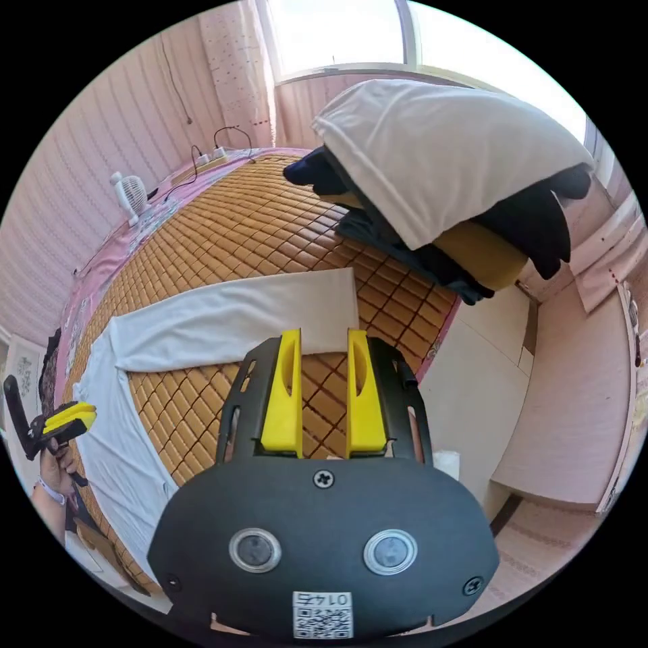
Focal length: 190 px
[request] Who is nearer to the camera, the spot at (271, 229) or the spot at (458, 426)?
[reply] the spot at (271, 229)
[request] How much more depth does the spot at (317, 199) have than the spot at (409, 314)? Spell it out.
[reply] eleven centimetres
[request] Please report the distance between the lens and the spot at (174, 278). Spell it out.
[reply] thirty-one centimetres
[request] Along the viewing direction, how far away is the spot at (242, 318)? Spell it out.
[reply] twenty-five centimetres
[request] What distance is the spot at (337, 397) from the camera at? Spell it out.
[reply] twenty centimetres
